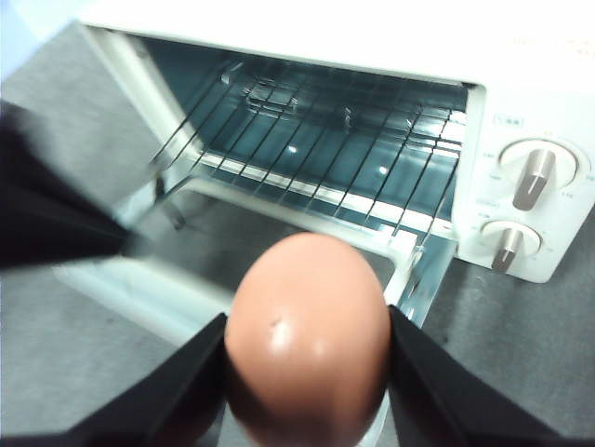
point (54, 231) depth value	0.156 metres
3D dist the rack at (307, 148) to point (194, 95)	0.124 metres
the rack at (307, 148) observed depth	0.448 metres
